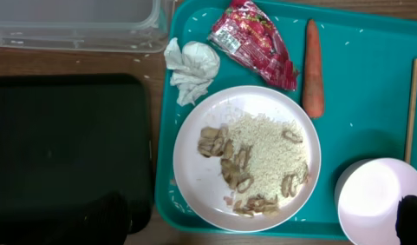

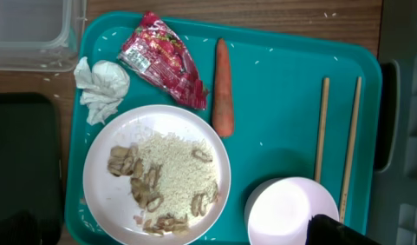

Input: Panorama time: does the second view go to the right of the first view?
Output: yes
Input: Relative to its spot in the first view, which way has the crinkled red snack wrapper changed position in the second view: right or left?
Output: left
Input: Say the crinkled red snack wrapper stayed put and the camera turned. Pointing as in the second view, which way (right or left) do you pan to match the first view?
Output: left
